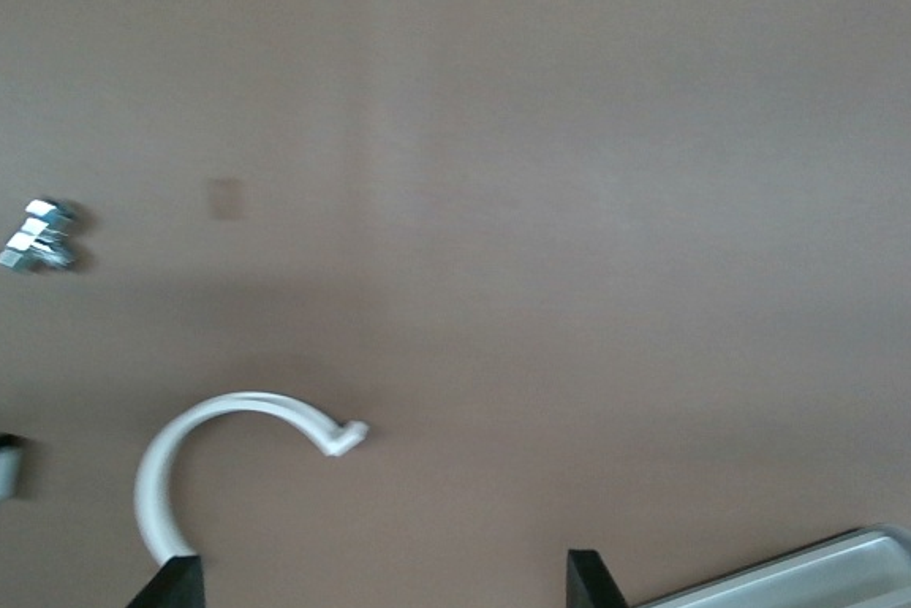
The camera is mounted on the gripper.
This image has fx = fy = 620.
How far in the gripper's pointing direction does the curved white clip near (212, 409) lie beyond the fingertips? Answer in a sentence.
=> The forward distance from the fingertips along the gripper's pointing direction to the curved white clip near (212, 409) is 0.287 m.
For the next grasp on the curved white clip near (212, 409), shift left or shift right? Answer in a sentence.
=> The side of the gripper that the curved white clip near (212, 409) is on is the left.
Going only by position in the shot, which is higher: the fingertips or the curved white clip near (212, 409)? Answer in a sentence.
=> In the shot, the curved white clip near (212, 409) appears higher than the fingertips.
